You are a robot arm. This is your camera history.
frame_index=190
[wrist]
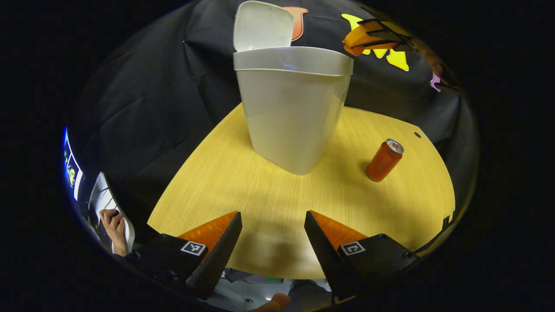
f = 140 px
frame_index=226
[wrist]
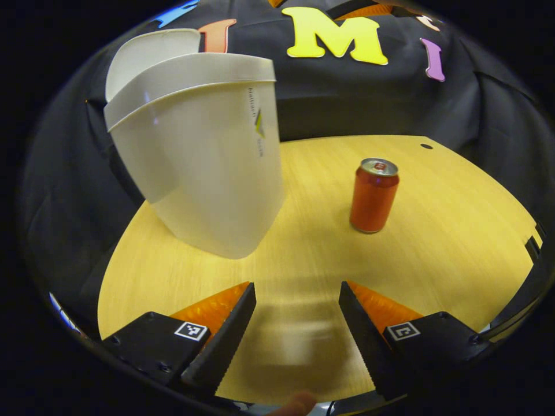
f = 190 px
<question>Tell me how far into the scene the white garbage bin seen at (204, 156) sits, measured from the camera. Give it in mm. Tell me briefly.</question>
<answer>150 millimetres from the camera.</answer>
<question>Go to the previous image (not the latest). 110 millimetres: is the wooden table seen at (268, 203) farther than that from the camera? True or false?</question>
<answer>true</answer>
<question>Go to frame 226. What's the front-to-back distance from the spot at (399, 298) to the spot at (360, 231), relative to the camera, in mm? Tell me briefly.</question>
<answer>99 millimetres, approximately.</answer>
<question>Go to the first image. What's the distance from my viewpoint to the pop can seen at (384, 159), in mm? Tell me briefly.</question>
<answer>Looks like 236 millimetres.</answer>
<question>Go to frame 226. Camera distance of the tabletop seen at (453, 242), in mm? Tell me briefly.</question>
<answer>Approximately 193 millimetres.</answer>
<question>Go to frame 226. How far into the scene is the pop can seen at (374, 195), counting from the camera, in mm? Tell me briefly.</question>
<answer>The pop can seen at (374, 195) sits about 203 millimetres away.</answer>
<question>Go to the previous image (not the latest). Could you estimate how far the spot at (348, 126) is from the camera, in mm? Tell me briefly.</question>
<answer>The camera is 453 millimetres from the spot at (348, 126).</answer>
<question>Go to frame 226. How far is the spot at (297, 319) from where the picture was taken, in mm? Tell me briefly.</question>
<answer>The depth is 170 millimetres.</answer>
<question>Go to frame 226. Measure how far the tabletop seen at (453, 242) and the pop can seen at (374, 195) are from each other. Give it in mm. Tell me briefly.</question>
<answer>Just about 185 millimetres.</answer>
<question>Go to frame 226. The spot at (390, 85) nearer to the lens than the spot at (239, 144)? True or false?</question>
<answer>false</answer>
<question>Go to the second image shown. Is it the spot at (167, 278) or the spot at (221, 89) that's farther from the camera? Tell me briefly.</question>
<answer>The spot at (167, 278) is farther.</answer>
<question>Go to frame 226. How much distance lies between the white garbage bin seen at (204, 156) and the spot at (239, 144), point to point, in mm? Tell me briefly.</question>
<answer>Straight line: 45 millimetres.</answer>
